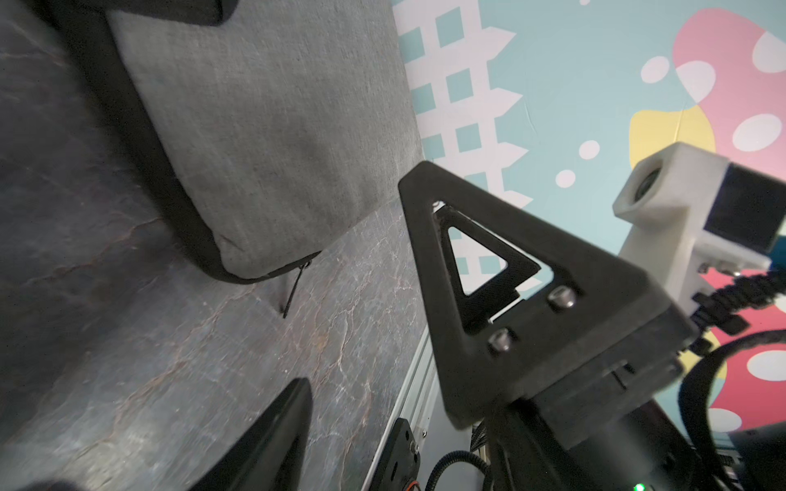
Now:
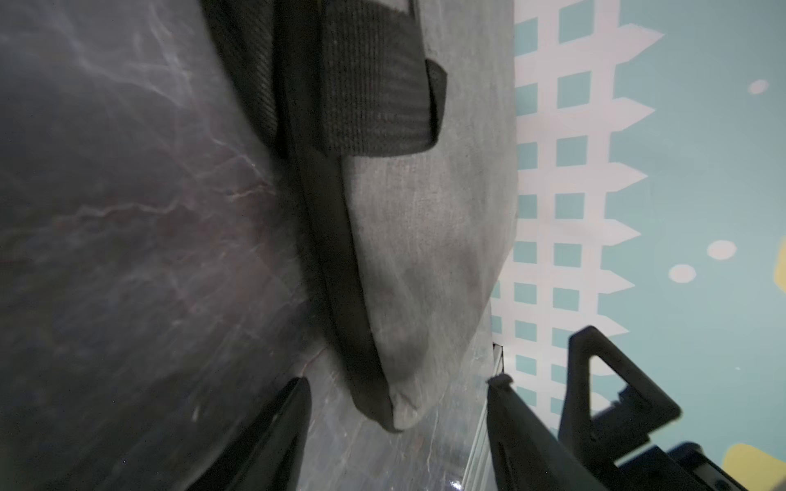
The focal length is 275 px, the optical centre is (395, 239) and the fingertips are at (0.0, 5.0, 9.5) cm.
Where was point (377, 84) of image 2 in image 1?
out of view
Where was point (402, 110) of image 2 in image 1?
out of view
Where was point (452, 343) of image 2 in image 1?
[303, 220]
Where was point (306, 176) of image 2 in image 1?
[72, 35]
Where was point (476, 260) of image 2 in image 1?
[328, 154]
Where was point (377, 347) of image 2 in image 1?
[186, 192]
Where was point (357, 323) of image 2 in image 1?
[164, 172]
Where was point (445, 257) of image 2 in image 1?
[281, 142]
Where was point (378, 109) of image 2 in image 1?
out of view
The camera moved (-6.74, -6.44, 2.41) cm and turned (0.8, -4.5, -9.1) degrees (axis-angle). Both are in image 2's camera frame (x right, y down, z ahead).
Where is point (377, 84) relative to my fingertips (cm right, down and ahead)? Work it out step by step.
In image 1: out of view, so can't triangulate
Depth ≈ 8.2 cm
Right of the camera ≈ -0.5 cm
Down from the camera ≈ -4.4 cm
Offset = (right, down, depth) - fingertips = (-0.5, -4.4, 8.2) - (0.0, 5.0, 9.5) = (-0.5, -9.4, -1.3) cm
Between the fingers? no
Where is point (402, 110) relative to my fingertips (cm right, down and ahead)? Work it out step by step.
In image 1: out of view, so can't triangulate
Depth ≈ 8.9 cm
Right of the camera ≈ 0.2 cm
Down from the camera ≈ -3.9 cm
Offset = (right, down, depth) - fingertips = (0.2, -3.9, 8.9) - (0.0, 5.0, 9.5) = (0.2, -8.9, -0.6) cm
Between the fingers? no
